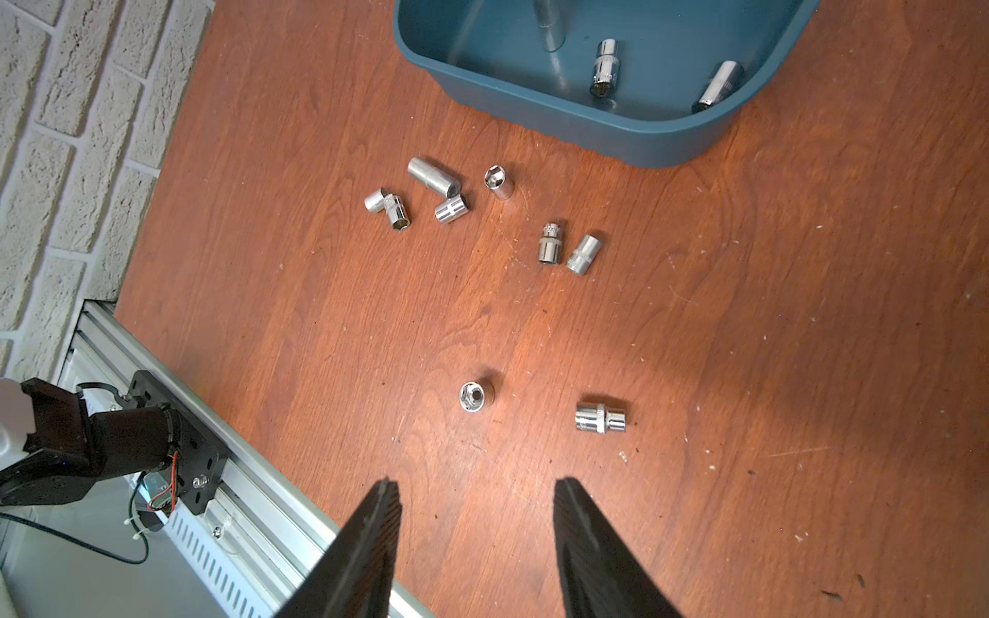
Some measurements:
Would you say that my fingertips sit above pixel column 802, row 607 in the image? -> yes
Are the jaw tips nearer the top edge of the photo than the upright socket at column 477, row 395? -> no
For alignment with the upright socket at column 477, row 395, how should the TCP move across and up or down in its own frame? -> left 0.4 centimetres, down 7.6 centimetres
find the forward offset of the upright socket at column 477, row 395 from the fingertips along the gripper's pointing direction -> approximately 13.2 centimetres
